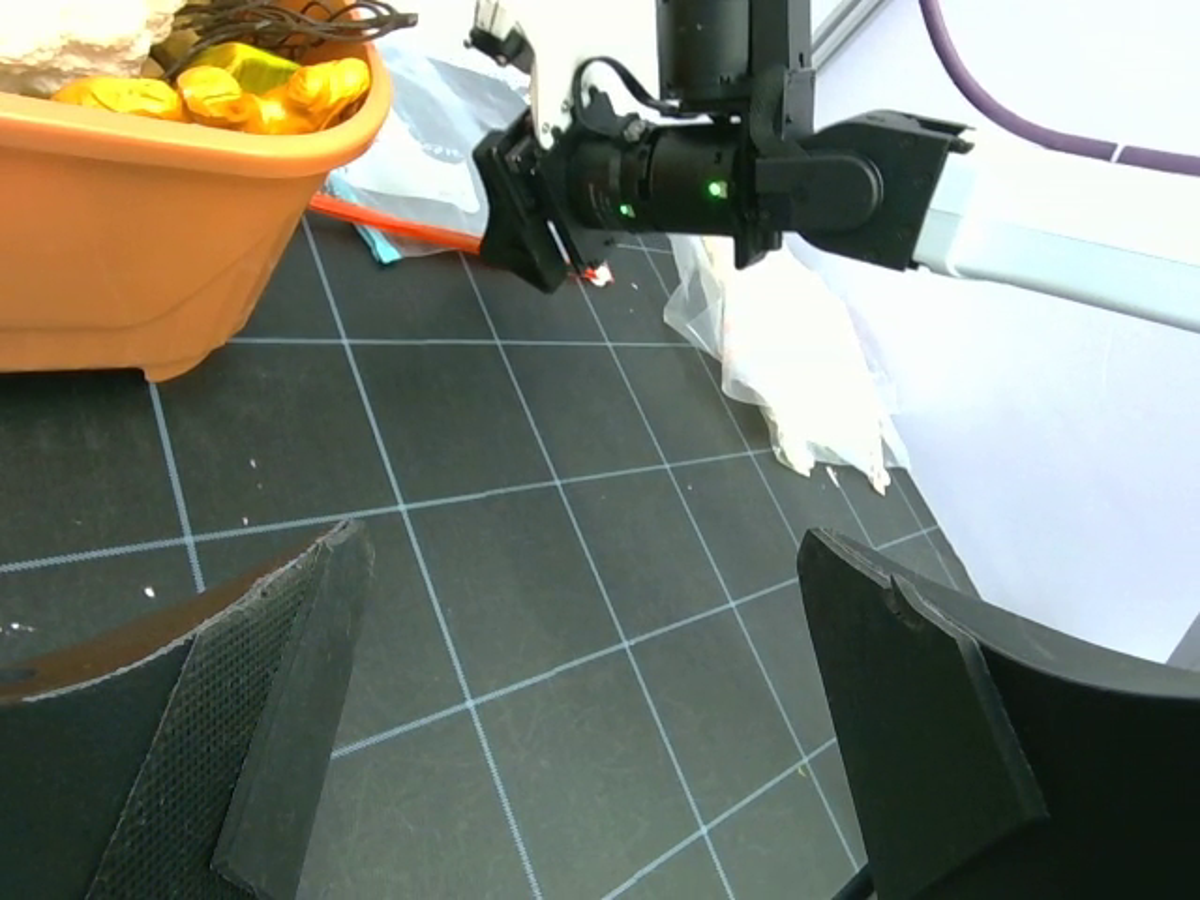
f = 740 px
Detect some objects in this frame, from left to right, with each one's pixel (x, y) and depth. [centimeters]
1. orange plastic bin: [145, 244], 25.0 cm
2. gold foil package: [235, 87], 23.8 cm
3. orange stick: [323, 203], 45.6 cm
4. white plastic bag: [784, 344], 69.8 cm

